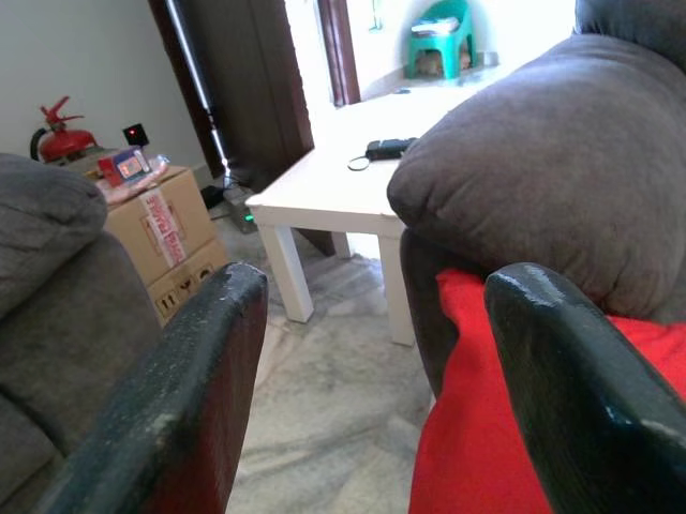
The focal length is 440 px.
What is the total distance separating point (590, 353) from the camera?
0.064 metres

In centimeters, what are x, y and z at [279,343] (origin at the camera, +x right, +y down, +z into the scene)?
(-15.5, 20.6, 103.4)

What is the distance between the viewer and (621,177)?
0.384m

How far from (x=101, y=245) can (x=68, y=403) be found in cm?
23.5

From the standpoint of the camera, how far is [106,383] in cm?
66.8

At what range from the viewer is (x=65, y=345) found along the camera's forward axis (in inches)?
23.92

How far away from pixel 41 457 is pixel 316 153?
2.585 feet

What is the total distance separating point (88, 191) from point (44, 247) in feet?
0.313

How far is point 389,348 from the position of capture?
3.174 ft

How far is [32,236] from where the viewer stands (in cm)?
51.8

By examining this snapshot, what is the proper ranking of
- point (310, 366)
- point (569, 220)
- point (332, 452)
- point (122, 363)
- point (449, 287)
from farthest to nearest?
point (310, 366)
point (332, 452)
point (122, 363)
point (449, 287)
point (569, 220)

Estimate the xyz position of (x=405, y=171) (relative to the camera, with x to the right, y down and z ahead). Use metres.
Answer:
(0.061, -0.085, 0.430)

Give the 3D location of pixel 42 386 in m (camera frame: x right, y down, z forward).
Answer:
(-0.415, 0.177, 0.595)

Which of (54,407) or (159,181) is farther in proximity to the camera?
(159,181)

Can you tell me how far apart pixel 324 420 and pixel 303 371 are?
13.4 cm

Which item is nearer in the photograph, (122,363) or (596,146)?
(596,146)

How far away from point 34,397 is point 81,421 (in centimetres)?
8.4

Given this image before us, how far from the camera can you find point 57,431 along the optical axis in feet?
2.050

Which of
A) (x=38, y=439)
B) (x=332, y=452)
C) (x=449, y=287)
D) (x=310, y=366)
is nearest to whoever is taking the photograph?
(x=449, y=287)

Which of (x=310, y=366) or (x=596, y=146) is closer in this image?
(x=596, y=146)

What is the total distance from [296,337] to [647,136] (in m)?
0.798

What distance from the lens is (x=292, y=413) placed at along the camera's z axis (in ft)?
2.881

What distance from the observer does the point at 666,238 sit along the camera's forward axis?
382 millimetres
